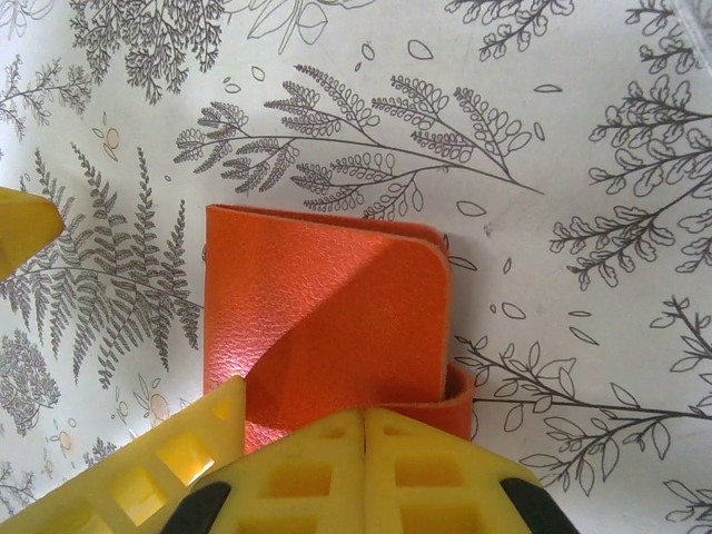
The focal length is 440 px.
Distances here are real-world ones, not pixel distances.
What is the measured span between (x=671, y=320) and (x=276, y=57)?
110 mm

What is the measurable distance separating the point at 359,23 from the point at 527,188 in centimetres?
5.6

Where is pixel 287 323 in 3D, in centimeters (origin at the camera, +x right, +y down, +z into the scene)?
(-1.8, 1.4, 10.9)

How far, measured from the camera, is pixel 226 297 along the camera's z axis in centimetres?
12.0

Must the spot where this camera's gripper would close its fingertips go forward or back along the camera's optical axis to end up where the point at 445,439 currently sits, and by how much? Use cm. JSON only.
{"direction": "back", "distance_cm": 1.9}

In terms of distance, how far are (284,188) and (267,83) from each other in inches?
1.14

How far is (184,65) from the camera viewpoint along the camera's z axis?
13.4cm

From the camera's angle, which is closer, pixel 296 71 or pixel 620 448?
pixel 620 448

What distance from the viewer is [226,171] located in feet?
0.425

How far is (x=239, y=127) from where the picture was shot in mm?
125

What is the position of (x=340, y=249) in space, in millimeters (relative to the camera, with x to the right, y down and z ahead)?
(-4, -4, 97)

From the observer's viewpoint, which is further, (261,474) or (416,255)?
(416,255)

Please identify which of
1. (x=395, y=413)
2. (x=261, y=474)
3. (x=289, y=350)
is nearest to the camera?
(x=261, y=474)

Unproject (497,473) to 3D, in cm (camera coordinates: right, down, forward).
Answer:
(2.1, 3.1, 6.4)

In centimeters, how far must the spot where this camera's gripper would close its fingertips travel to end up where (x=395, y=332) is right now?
2.2

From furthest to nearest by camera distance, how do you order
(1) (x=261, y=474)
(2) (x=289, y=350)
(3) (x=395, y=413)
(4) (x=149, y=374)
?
(4) (x=149, y=374)
(2) (x=289, y=350)
(3) (x=395, y=413)
(1) (x=261, y=474)

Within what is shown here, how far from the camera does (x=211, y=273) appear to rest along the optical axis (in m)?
0.122

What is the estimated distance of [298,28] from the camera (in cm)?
11.1

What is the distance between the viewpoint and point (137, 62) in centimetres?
14.5

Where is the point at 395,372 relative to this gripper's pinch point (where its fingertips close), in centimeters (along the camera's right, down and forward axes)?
(0.7, -1.3, 0.2)

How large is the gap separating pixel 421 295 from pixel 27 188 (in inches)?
7.74

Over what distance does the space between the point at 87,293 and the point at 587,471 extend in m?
0.185

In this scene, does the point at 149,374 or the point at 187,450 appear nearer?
the point at 187,450

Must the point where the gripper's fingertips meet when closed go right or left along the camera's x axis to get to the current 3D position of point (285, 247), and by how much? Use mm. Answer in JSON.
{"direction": "left", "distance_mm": 19}

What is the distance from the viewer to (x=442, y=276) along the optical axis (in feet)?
0.288

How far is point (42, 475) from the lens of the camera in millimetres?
218
